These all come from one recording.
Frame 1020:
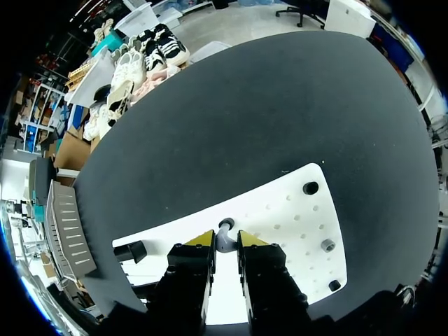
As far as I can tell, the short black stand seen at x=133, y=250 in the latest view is 12.1 cm from the camera.
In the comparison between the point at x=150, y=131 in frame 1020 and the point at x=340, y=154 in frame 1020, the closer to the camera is the point at x=340, y=154 in frame 1020.
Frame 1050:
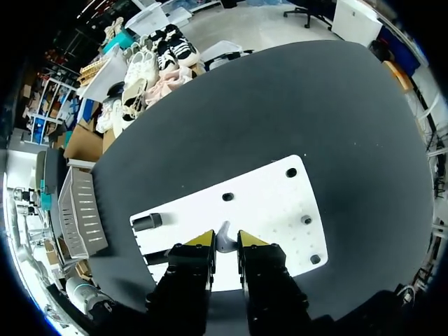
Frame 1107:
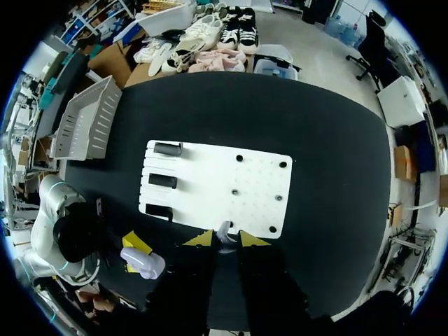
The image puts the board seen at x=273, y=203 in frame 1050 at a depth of 16.8 cm.
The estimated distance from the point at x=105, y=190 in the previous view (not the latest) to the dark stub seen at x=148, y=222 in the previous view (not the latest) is 20.2 cm.
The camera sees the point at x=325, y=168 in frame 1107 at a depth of 25.9 cm.
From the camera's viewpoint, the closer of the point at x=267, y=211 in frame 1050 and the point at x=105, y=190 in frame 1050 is the point at x=267, y=211 in frame 1050.
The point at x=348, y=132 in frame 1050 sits 15.2 cm from the camera.
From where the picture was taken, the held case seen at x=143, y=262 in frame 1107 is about 12.3 cm away.
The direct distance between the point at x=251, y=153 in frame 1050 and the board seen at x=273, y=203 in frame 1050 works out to 7.0 cm.
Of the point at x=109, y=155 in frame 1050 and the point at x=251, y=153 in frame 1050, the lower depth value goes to the point at x=251, y=153 in frame 1050.
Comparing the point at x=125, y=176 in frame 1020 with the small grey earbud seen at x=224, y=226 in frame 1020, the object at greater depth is the point at x=125, y=176 in frame 1020.
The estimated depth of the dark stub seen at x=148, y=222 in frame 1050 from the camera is 18.8 cm.
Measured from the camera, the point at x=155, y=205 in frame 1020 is 15.9 cm away.
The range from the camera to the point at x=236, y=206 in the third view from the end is 13.1 cm.
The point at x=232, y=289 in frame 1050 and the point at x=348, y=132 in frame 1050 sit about 29.3 cm from each other.
